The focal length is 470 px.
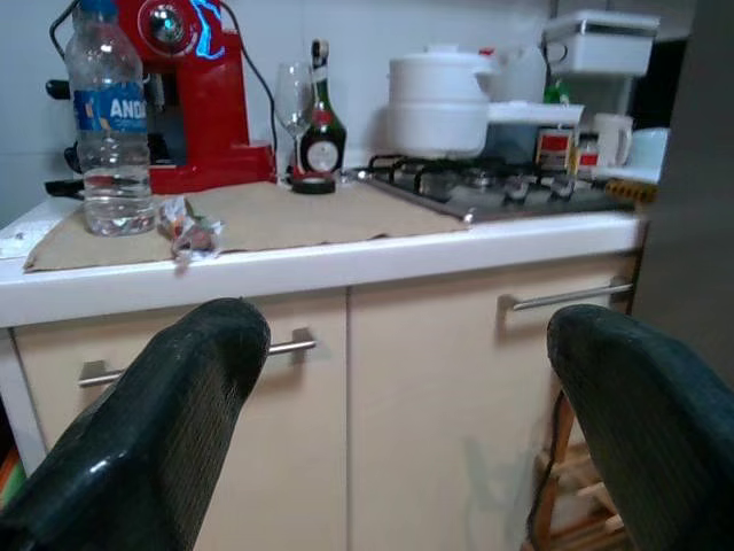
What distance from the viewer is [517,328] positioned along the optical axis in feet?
1.90

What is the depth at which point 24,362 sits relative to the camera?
1.236 feet

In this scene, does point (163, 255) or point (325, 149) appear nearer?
point (163, 255)

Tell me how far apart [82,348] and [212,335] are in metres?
0.38

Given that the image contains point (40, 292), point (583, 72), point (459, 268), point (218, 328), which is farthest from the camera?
point (583, 72)

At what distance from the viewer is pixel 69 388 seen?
1.294 feet

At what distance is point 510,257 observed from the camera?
51.6 centimetres

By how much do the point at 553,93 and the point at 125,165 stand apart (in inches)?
31.62

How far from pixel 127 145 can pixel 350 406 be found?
355 mm

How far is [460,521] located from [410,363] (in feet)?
0.99

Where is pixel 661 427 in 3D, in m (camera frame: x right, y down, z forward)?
(0.042, 0.021, 0.067)

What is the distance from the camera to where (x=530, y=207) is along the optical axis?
583 millimetres

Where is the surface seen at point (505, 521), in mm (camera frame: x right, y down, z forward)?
(205, 375, 717)

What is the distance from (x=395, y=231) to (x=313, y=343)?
0.488 feet

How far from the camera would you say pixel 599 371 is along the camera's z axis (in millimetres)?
84

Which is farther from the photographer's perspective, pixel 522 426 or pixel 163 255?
pixel 522 426

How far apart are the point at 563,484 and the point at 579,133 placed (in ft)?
2.08

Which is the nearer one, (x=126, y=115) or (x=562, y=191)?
(x=126, y=115)

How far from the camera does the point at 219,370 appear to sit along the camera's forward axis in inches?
3.11

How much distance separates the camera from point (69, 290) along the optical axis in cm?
36.7

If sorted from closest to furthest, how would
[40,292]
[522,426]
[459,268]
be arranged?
[40,292], [459,268], [522,426]

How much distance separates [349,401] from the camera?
20.24 inches

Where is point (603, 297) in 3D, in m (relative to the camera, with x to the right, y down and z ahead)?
(0.305, 0.026, 0.610)
